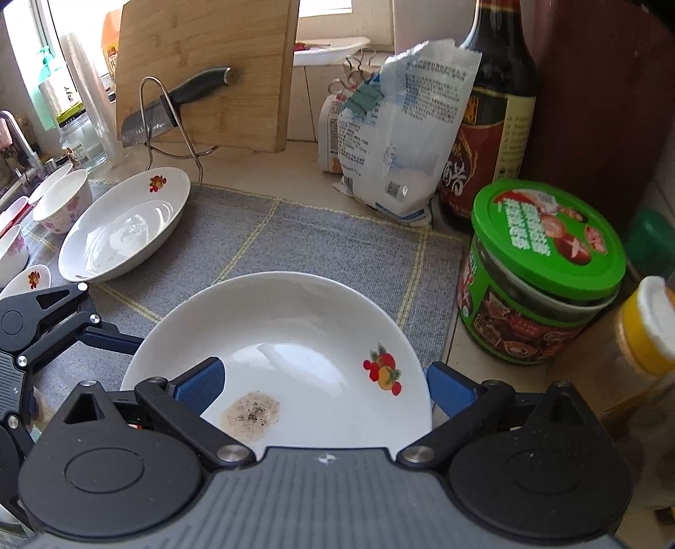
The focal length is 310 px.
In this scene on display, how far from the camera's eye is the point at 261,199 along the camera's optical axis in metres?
0.31

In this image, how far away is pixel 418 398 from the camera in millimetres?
128

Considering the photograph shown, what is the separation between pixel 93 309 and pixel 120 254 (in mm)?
133

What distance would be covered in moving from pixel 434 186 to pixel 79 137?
636mm

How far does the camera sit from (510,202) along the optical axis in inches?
6.32

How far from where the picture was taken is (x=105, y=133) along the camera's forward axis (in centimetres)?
40.5

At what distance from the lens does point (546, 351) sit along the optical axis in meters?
0.15

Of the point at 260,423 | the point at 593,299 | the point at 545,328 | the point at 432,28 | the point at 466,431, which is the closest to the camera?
the point at 466,431

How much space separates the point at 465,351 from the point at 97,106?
62.3cm

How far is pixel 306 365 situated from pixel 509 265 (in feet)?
0.40

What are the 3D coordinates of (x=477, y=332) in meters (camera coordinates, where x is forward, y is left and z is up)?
(0.181, -0.095, -0.030)

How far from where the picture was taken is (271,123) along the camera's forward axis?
0.26 m

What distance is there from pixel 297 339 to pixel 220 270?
11.1 centimetres

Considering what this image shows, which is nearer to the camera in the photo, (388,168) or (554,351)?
(554,351)

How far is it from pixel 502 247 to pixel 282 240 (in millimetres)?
181

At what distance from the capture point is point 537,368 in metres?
0.17

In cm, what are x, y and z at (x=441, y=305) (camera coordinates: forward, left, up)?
(20.9, -8.0, -1.4)

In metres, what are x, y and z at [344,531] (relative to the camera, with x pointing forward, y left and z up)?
(0.037, -0.003, -0.037)

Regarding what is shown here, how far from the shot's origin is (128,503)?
0.115 feet

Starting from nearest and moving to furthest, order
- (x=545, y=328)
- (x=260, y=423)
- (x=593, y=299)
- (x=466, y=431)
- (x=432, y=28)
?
(x=466, y=431) → (x=593, y=299) → (x=545, y=328) → (x=260, y=423) → (x=432, y=28)

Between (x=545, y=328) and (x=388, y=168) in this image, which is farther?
(x=388, y=168)

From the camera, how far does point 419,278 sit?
8.84 inches
